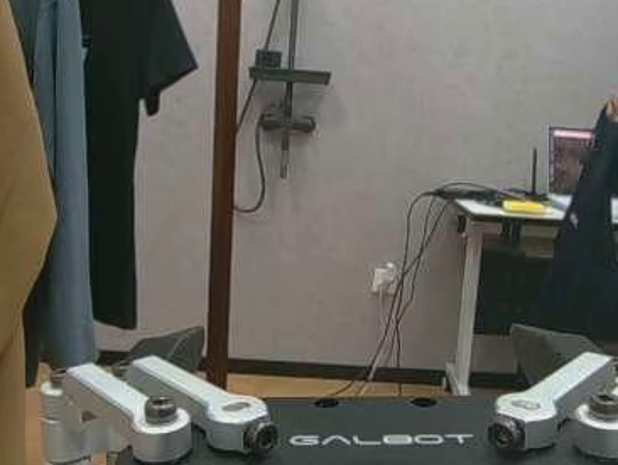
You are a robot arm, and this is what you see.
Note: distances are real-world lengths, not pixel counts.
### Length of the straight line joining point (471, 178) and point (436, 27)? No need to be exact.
0.54 m

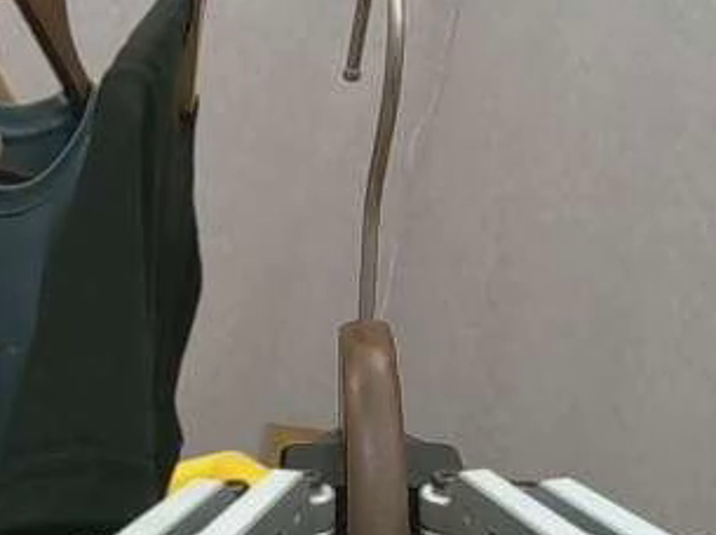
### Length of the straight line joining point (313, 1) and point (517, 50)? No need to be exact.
0.57 m

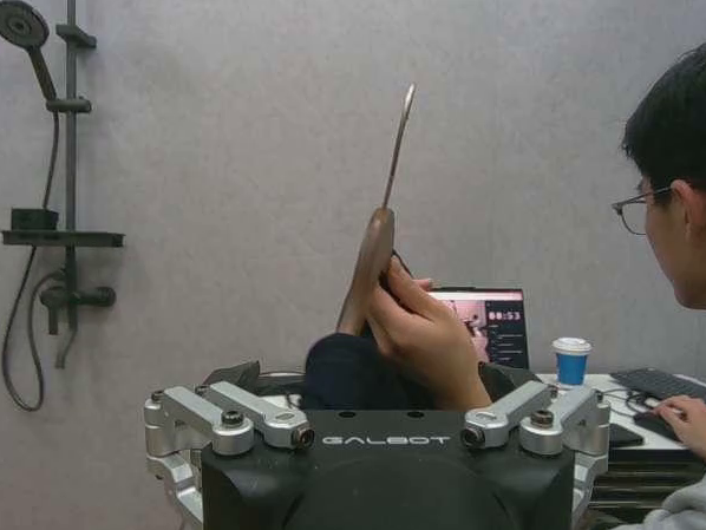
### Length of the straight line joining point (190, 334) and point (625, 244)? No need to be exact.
1.27 m

